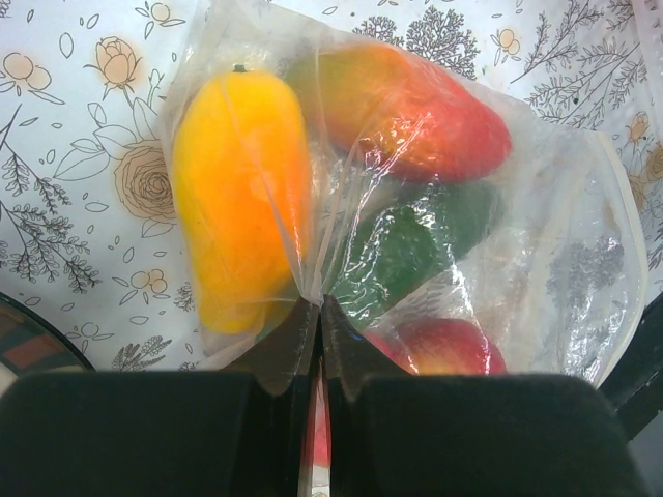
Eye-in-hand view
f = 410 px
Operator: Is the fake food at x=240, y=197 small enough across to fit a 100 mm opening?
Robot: Yes
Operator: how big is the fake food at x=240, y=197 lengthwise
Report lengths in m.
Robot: 0.112 m
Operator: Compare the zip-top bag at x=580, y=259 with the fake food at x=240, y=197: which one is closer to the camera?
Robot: The fake food
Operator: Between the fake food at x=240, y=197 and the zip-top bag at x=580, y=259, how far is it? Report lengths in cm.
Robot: 27.0 cm
